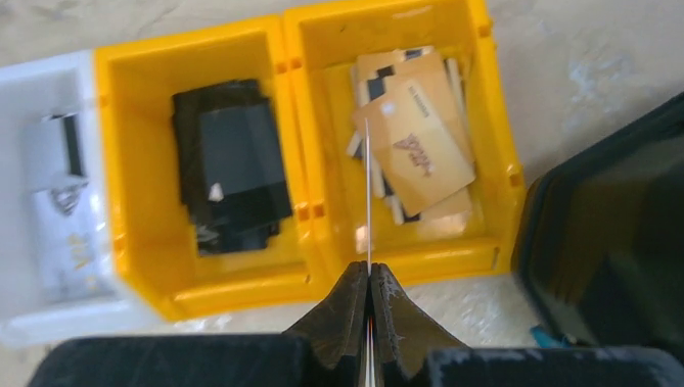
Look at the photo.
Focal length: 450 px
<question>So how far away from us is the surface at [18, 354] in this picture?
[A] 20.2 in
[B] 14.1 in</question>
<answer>B</answer>
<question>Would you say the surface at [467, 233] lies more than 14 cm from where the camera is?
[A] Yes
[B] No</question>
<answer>A</answer>
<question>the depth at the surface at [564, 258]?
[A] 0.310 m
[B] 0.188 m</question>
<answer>B</answer>
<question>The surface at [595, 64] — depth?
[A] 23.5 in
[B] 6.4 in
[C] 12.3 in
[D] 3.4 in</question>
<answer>C</answer>
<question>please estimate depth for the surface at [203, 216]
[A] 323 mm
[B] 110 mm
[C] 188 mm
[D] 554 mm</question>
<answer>A</answer>
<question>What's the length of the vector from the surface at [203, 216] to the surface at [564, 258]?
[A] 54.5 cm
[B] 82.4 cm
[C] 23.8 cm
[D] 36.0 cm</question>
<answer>C</answer>
